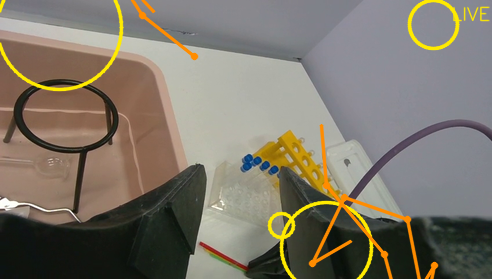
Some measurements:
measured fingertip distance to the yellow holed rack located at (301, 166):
0.332 m
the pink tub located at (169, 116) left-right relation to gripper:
left
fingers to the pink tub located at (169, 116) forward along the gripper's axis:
0.116 m
